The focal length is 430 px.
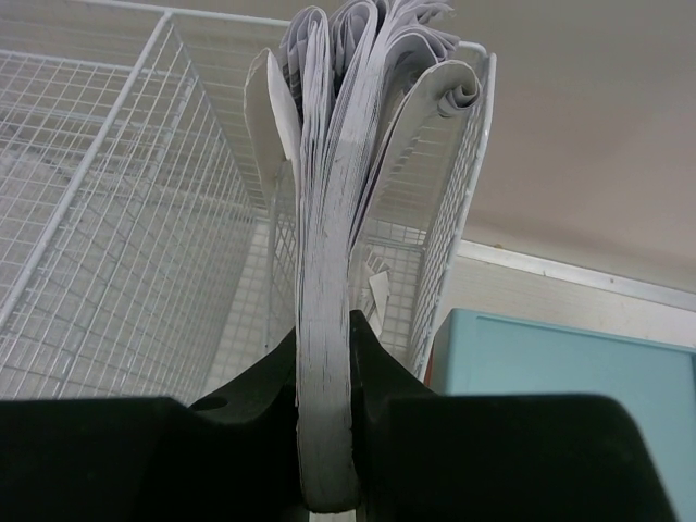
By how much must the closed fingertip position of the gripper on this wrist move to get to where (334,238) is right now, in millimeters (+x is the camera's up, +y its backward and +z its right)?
(25, 46, 1)

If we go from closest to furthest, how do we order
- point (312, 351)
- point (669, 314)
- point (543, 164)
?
point (312, 351), point (543, 164), point (669, 314)

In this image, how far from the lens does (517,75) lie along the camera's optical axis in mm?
266

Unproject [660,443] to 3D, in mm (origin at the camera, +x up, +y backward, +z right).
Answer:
(-102, -243, 178)

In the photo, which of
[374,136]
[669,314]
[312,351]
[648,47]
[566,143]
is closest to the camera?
[312,351]

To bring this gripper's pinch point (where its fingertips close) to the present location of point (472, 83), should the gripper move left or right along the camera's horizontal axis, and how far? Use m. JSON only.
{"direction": "right", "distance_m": 0.043}

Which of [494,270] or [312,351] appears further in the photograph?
[494,270]

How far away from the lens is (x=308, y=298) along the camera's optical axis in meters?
0.098

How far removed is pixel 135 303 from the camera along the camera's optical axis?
0.254 m

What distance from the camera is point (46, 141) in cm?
42.3

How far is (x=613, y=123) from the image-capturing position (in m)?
0.280

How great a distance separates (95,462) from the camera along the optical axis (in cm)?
3.1

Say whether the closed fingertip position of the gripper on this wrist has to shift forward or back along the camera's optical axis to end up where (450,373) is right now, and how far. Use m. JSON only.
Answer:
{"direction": "forward", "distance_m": 0.111}

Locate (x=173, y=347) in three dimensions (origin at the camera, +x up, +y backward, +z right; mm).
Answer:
(-62, -318, -131)

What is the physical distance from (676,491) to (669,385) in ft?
0.188

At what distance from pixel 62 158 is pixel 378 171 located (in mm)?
465

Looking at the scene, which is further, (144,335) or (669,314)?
(669,314)

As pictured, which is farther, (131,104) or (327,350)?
(131,104)

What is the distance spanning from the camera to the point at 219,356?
1.359 ft

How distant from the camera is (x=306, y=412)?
86 mm

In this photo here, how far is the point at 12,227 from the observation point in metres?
0.441

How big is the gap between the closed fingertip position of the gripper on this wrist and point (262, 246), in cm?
32.6

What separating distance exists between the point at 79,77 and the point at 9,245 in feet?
0.724

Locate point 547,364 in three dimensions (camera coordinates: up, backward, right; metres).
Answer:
(-0.062, -0.262, 0.121)

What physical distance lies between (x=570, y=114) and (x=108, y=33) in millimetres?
313

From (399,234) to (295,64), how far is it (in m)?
0.344

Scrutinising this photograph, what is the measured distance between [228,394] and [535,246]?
426 millimetres
